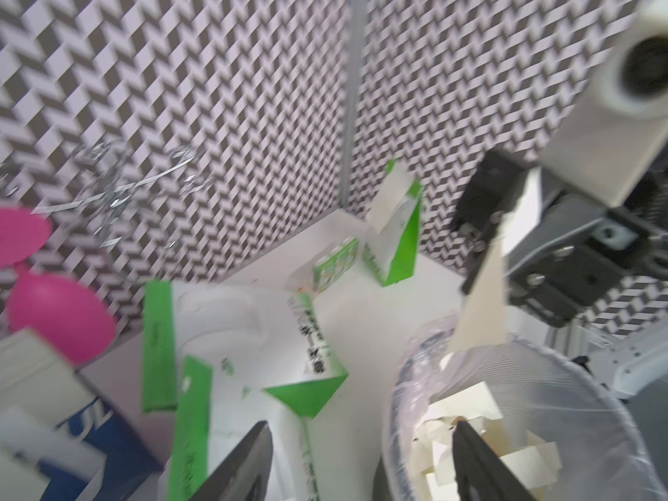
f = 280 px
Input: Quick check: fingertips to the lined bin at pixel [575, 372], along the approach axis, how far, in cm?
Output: Something like 15.6 centimetres.
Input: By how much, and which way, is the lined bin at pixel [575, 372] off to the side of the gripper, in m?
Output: That's 0.237 metres right.
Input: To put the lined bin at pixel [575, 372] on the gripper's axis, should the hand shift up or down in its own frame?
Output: You'd move down.
